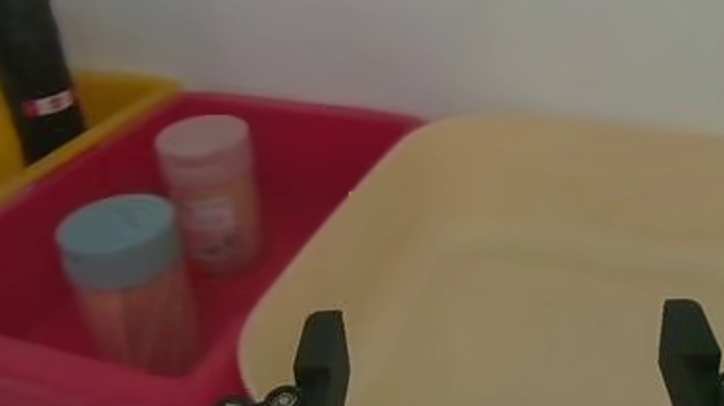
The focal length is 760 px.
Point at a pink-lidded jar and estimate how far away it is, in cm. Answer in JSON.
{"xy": [205, 152], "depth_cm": 39.9}
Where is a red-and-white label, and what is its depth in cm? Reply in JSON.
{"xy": [60, 102], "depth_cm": 48.1}
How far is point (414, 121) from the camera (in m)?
0.459
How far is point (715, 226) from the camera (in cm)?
41.8
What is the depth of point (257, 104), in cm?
48.5
